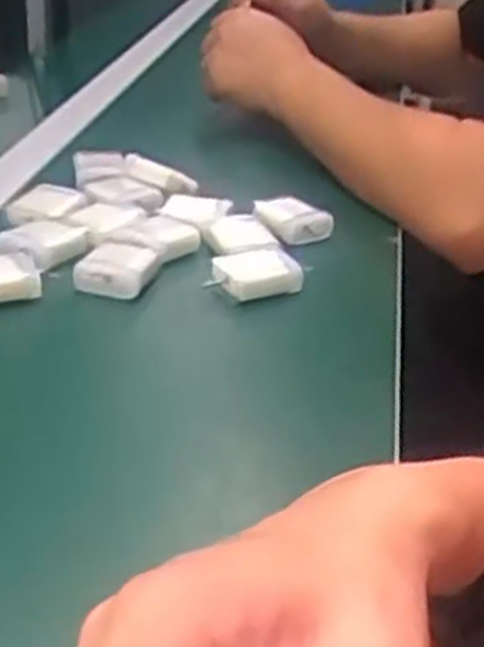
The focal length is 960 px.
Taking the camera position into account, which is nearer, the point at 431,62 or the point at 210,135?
the point at 210,135

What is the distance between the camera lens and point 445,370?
804mm

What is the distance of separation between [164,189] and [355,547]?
50.7 centimetres

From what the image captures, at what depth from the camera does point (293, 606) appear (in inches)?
9.07

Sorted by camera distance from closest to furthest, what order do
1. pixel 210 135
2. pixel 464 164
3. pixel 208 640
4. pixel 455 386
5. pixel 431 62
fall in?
pixel 208 640, pixel 464 164, pixel 455 386, pixel 210 135, pixel 431 62

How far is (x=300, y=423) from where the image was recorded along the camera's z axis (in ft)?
2.16

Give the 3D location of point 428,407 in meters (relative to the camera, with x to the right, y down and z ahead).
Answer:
(0.161, 0.073, 0.818)

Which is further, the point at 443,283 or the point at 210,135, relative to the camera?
the point at 210,135

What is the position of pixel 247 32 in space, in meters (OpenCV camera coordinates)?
(0.006, -0.266, 0.905)

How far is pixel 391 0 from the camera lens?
6.149 feet

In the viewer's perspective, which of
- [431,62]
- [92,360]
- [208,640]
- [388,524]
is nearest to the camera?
[208,640]

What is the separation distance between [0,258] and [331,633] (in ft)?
1.41

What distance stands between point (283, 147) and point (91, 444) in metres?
0.38

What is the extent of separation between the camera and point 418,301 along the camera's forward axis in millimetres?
765

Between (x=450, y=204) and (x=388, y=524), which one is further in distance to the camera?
(x=450, y=204)

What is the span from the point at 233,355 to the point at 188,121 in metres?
0.43

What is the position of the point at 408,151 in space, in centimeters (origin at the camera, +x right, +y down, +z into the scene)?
(13.2, -13.5, 76.9)

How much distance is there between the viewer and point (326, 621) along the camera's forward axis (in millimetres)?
227

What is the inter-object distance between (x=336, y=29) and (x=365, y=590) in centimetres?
89.3

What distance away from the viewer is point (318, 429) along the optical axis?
0.66m

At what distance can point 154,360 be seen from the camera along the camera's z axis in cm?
61.3

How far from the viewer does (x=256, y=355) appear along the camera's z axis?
63.5 cm

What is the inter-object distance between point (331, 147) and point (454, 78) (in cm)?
40.4
